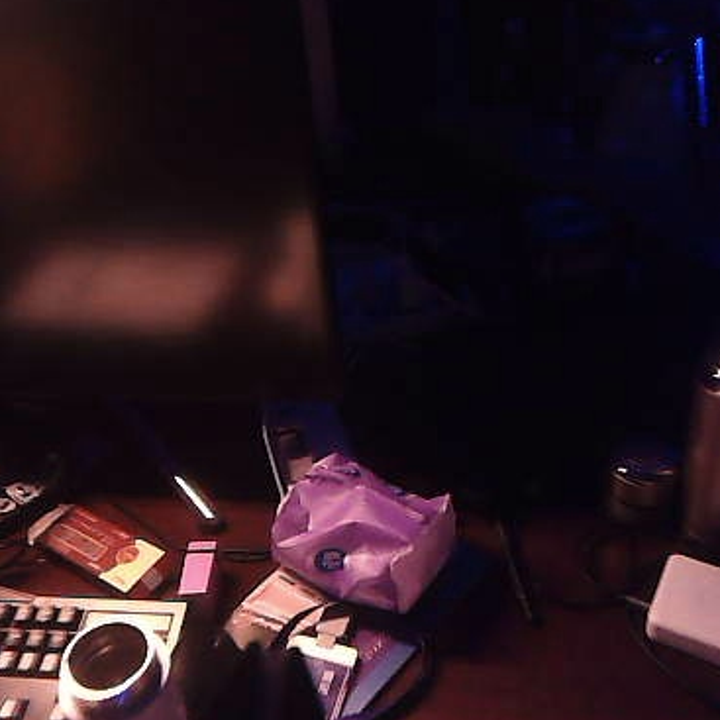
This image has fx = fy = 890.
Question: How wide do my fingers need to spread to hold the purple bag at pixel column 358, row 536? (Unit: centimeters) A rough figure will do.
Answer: About 10 cm.

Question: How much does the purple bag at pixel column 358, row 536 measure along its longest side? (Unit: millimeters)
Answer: About 148 mm.

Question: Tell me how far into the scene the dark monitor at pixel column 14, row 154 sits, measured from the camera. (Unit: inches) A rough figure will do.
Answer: About 28 in.

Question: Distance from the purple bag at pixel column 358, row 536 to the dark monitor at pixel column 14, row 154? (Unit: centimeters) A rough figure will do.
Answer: About 42 cm.

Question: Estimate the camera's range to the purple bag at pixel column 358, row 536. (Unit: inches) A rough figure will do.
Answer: About 30 in.

